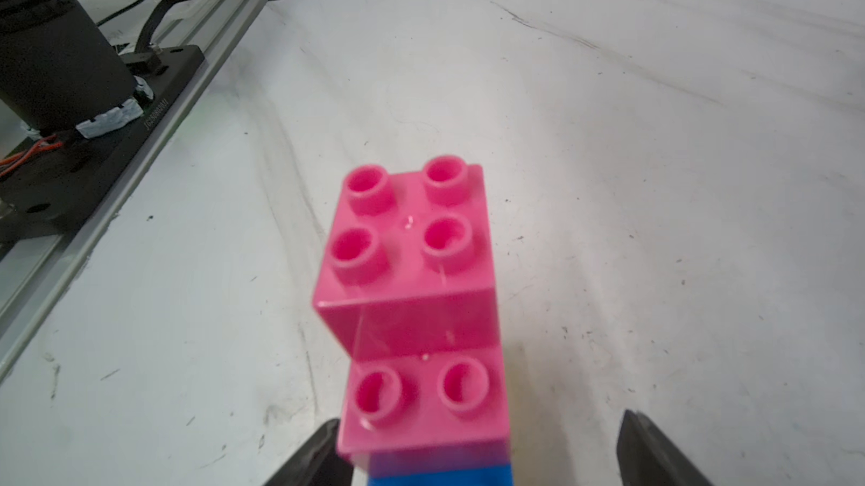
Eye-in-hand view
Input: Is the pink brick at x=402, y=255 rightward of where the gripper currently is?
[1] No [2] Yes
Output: [1]
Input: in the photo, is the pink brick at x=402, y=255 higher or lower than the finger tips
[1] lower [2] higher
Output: [2]
